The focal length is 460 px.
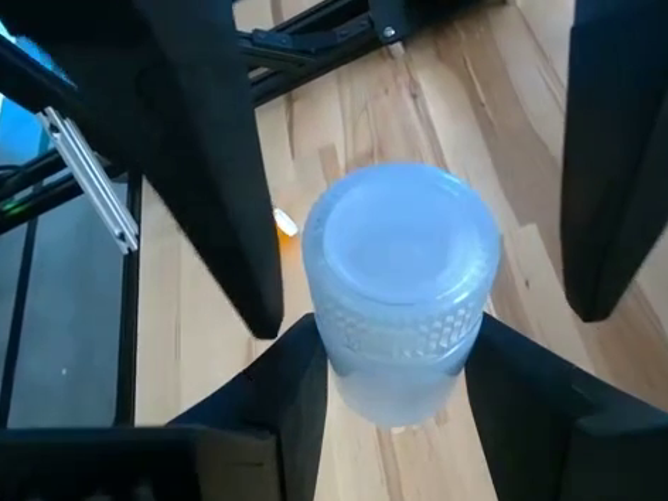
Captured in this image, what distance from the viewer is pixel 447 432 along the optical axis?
28.5 cm

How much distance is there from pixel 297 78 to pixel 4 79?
0.828 ft

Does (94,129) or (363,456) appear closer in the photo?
(363,456)

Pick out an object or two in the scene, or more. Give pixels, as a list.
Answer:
- clear bottle (401,286)

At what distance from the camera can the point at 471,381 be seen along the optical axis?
9.3 cm

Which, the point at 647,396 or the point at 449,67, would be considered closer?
the point at 647,396

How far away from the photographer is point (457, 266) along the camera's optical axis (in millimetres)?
71

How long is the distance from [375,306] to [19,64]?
0.456 metres

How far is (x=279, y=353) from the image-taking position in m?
0.083

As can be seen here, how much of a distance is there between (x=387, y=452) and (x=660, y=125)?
0.918ft

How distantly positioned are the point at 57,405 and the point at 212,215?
1.922 meters

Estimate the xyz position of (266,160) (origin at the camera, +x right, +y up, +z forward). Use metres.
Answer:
(-0.063, 0.086, 0.441)

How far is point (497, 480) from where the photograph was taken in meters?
0.080

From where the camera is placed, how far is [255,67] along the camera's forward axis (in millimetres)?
464

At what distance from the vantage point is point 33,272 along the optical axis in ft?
6.464

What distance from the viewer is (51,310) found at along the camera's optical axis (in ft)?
5.987

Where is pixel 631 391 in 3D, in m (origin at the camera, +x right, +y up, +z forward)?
(0.169, -0.080, 0.250)

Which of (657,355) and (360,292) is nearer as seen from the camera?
(360,292)
